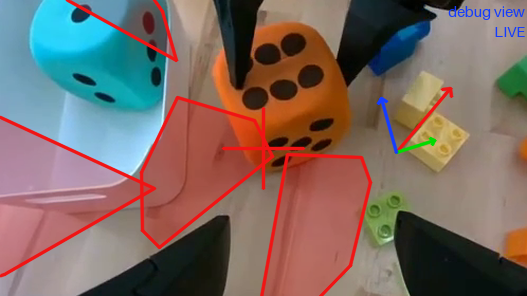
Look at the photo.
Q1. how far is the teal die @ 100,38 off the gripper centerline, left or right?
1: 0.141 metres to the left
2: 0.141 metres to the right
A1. 1

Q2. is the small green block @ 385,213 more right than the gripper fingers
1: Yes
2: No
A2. 1

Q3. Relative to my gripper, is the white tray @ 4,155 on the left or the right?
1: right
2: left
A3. 2

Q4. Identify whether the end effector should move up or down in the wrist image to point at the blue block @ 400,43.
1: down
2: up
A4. 2

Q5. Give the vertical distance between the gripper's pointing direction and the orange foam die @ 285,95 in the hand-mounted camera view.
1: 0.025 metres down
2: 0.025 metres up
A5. 2

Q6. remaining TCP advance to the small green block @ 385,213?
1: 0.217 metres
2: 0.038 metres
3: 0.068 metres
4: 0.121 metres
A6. 4

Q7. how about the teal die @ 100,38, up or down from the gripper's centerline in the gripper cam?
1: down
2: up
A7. 2

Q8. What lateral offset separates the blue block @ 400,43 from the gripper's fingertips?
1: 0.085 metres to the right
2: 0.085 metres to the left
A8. 1

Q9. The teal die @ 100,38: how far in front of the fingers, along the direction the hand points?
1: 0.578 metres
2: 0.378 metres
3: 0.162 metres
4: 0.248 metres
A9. 3

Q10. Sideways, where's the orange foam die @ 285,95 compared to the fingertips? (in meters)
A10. 0.009 metres to the left

